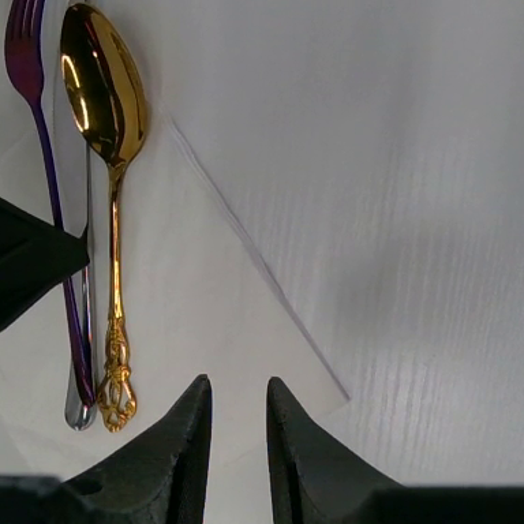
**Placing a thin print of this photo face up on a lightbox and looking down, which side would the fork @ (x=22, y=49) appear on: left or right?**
left

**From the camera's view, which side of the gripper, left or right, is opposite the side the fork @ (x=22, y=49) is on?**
right

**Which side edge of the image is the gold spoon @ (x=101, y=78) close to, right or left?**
left

